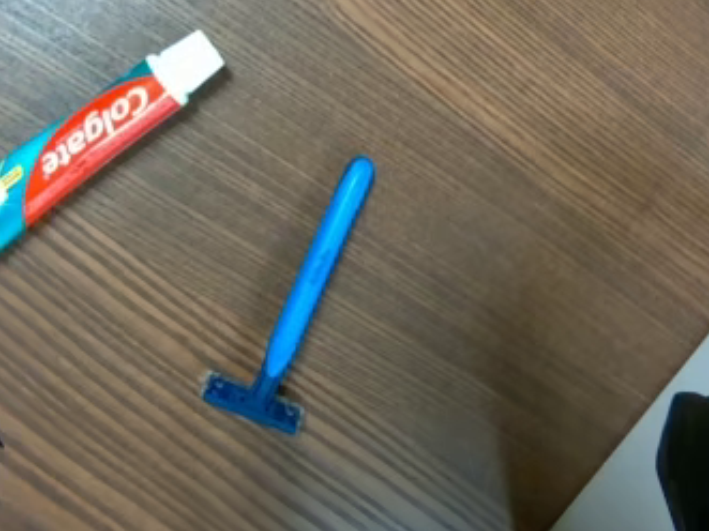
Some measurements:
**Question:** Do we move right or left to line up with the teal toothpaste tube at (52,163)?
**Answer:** left

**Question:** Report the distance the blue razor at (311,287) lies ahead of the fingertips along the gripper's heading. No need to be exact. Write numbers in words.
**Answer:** one hundred fifty-three millimetres

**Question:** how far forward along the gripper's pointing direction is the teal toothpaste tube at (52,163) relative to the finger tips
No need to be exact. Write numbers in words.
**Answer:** one hundred fifty-six millimetres

